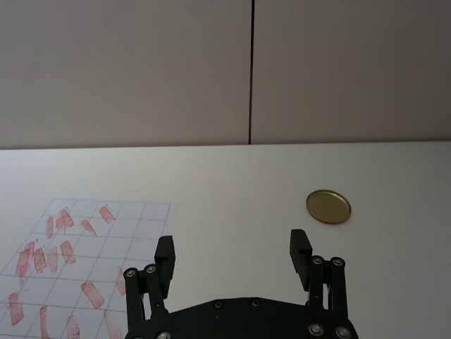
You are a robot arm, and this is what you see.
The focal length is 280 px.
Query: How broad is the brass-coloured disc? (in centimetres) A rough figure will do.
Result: 6 cm
